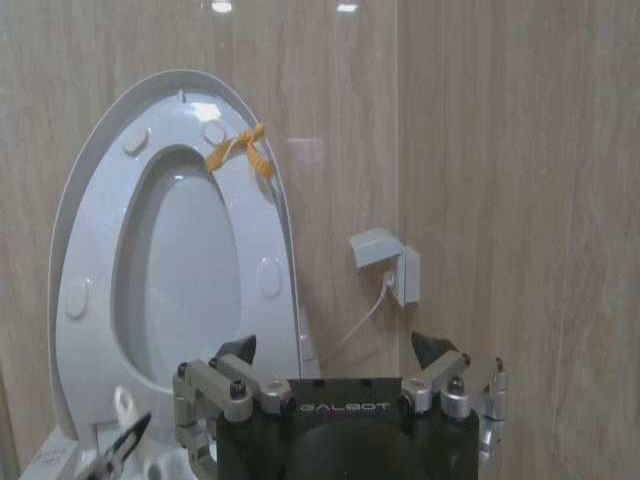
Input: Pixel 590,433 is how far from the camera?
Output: Pixel 590,433 sits 31.2cm from the camera.
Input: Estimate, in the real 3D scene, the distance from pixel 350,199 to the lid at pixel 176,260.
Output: The Euclidean distance from pixel 350,199 to the lid at pixel 176,260 measures 45.5cm.
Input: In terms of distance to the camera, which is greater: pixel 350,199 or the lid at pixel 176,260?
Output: Checking pixel 350,199 against the lid at pixel 176,260, the farther from the camera turns out to be pixel 350,199.
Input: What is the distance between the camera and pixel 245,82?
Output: Pixel 245,82 has a depth from the camera of 80.3cm.
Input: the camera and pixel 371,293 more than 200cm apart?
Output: No
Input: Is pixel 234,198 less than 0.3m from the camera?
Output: No
